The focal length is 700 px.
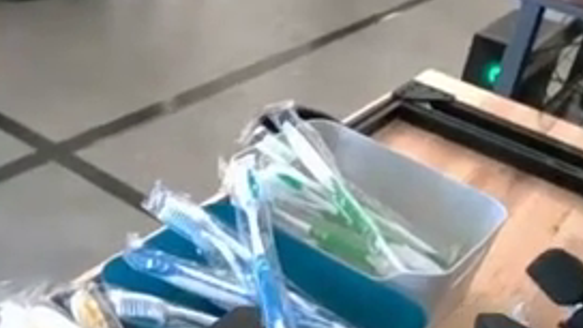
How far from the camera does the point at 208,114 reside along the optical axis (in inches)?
104.67

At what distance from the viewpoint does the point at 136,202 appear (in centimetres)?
210.3

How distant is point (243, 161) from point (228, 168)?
1.3 cm

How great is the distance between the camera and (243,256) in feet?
1.49

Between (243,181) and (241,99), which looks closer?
(243,181)

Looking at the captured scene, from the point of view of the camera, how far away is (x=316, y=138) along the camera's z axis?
55.6cm

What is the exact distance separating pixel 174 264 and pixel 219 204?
0.09m

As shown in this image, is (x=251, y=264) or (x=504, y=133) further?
(x=504, y=133)

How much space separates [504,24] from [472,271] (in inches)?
80.63

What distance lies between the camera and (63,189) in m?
2.11

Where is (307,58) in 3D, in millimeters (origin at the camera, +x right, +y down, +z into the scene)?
(76, -473, 3238)

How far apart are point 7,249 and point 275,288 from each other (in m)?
1.59

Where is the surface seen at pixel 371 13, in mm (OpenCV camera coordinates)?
(446, -818, 3912)

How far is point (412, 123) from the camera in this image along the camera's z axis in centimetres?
83.0

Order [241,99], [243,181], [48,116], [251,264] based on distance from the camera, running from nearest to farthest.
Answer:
[251,264] < [243,181] < [48,116] < [241,99]

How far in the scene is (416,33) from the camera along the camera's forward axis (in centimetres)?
377.1

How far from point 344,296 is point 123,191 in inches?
68.89

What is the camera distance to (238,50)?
322.8 cm

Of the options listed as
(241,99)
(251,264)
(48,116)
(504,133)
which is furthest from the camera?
(241,99)

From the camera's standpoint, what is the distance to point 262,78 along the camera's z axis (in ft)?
9.80

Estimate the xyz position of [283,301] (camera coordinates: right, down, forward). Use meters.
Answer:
(-0.004, 0.086, 0.430)

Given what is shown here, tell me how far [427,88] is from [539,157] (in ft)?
0.58
